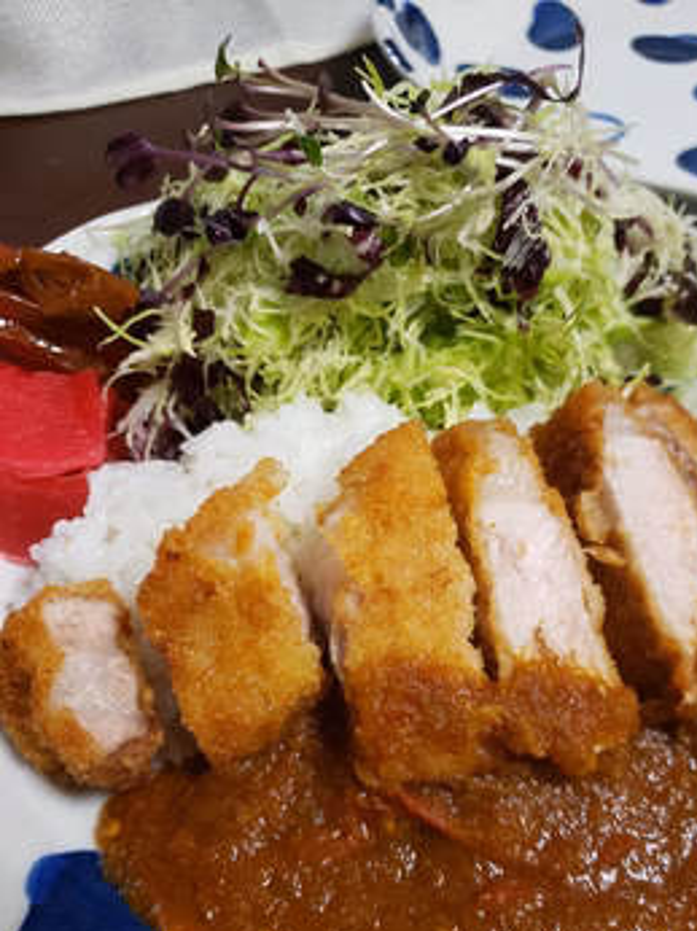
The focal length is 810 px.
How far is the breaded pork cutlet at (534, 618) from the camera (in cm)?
18.2
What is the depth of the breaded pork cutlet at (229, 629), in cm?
18.0
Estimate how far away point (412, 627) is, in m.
0.169
